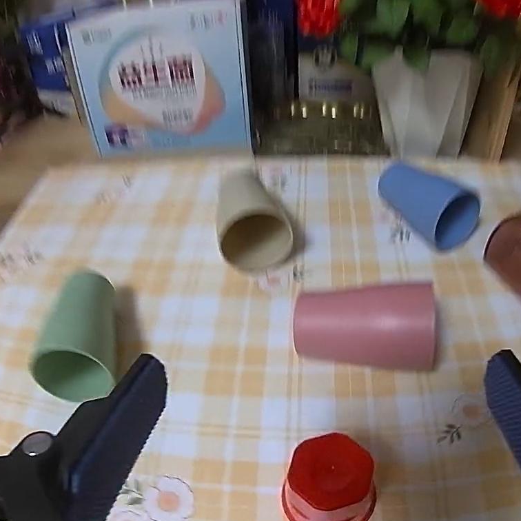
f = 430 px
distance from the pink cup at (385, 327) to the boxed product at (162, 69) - 496mm.
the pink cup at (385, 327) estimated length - 106mm.
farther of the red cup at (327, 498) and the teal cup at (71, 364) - The teal cup.
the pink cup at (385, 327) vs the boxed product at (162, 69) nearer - The pink cup.
